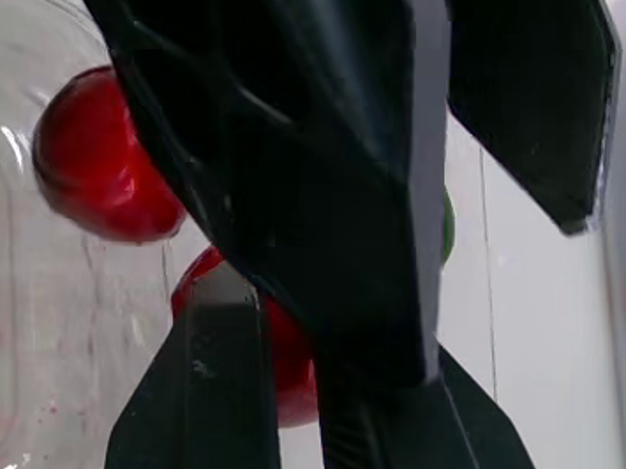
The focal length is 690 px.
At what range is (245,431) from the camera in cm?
6.3

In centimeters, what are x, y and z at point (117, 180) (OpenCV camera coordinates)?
(-2.8, -0.8, 9.6)

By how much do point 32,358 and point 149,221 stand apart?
14.2 cm

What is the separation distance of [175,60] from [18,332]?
187 mm

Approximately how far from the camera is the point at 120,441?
0.204 feet

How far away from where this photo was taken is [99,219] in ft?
0.327

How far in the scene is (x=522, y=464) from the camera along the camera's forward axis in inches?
2.61

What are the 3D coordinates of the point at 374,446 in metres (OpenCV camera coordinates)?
(0.005, 0.019, 0.064)

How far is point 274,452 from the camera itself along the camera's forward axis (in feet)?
0.206

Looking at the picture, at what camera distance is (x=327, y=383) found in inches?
2.87

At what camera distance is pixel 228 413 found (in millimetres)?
64

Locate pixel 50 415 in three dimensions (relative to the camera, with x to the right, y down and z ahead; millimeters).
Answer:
(-87, 60, 219)

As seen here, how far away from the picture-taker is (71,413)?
0.222 metres

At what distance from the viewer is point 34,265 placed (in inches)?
8.79

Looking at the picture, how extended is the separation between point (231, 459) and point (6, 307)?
18.2 cm
